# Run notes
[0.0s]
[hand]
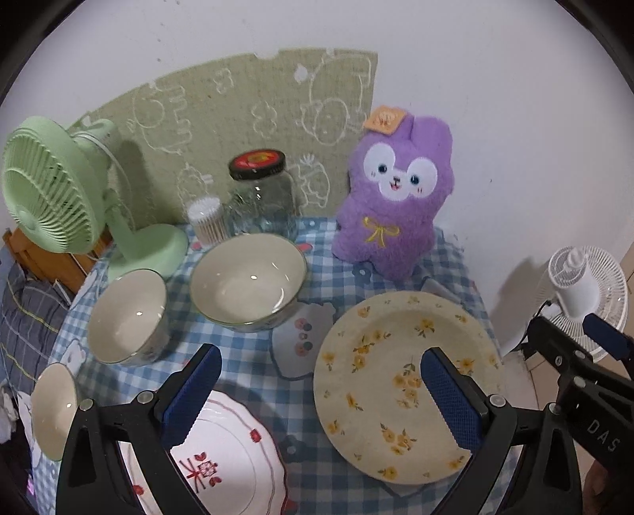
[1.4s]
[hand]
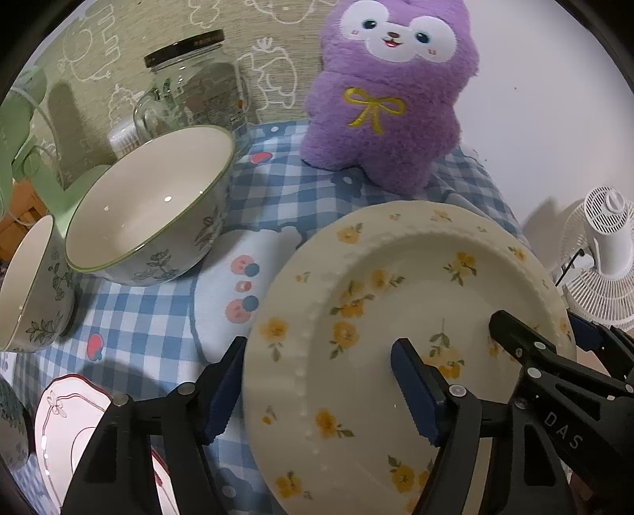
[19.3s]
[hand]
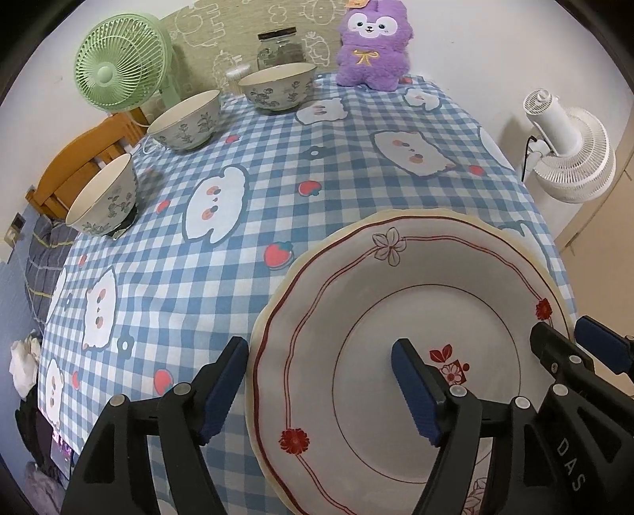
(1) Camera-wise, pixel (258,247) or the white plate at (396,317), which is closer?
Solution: The white plate at (396,317) is the nearer one.
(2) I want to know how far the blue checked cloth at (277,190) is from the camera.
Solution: Estimated at 8.9 in.
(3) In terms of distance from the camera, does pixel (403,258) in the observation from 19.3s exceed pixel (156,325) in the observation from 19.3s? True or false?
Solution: False
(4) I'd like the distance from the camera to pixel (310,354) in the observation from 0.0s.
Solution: Maybe 10.0 in.
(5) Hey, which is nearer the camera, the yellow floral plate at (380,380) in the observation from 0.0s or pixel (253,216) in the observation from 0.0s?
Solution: That's the yellow floral plate at (380,380) in the observation from 0.0s.
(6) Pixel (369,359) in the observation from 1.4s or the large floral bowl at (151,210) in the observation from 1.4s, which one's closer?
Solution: Pixel (369,359) in the observation from 1.4s is closest.
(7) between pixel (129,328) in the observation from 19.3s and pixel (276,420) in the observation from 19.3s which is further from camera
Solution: I think pixel (129,328) in the observation from 19.3s.
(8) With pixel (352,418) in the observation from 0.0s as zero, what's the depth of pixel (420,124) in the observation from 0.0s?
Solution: Pixel (420,124) in the observation from 0.0s sits 2.2 in further back.
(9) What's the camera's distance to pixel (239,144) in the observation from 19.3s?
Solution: Approximately 11.3 in.
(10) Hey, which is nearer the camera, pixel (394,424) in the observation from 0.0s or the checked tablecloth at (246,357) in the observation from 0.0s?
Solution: The closer one is pixel (394,424) in the observation from 0.0s.
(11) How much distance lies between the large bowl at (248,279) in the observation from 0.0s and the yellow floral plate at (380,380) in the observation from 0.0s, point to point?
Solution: Around 7.4 in, point to point.
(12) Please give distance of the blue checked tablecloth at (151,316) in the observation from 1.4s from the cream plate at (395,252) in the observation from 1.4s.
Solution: Best guess: 6.4 in.
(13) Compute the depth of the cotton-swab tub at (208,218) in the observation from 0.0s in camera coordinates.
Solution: The camera is 12.5 in from the cotton-swab tub at (208,218) in the observation from 0.0s.
